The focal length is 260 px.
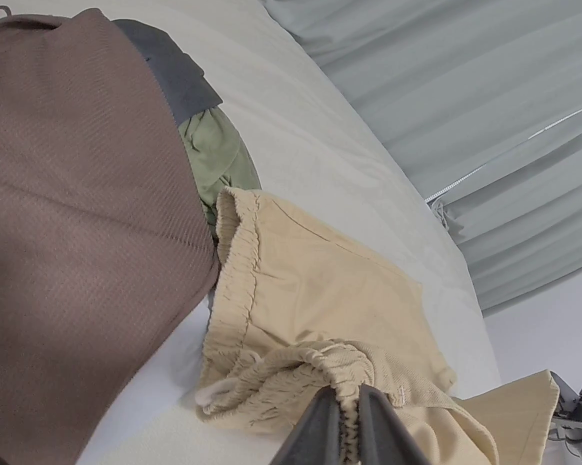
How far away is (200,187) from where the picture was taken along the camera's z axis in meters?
0.211

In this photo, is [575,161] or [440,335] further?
[575,161]

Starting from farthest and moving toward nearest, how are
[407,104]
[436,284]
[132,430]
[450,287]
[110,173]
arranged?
[407,104] → [450,287] → [436,284] → [110,173] → [132,430]

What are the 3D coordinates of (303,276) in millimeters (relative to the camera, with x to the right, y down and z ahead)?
(12, 44, 258)

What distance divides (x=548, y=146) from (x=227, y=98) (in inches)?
57.23

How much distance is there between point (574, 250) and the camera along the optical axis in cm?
113.2

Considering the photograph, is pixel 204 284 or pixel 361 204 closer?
pixel 204 284

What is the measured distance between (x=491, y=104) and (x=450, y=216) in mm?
655

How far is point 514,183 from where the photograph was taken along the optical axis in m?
1.044

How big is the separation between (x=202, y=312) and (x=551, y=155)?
1.599 meters

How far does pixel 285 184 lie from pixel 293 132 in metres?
0.146

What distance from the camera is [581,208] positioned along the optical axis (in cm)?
96.9

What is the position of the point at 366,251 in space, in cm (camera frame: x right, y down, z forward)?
(12.0, 3.0, 40.1)

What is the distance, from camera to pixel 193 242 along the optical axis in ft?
0.576

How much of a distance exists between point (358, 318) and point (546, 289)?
2200mm

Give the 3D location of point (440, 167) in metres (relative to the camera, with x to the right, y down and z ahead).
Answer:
(0.732, -0.342, 1.144)

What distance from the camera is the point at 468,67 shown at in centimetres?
80.4

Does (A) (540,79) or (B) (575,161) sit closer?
(A) (540,79)

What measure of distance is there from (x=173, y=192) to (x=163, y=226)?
1.20 inches

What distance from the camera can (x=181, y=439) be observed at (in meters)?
0.124

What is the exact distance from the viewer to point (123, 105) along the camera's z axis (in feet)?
0.533

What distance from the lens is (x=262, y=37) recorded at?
0.612 metres

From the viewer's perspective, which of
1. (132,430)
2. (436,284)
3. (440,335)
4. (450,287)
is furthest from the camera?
(450,287)
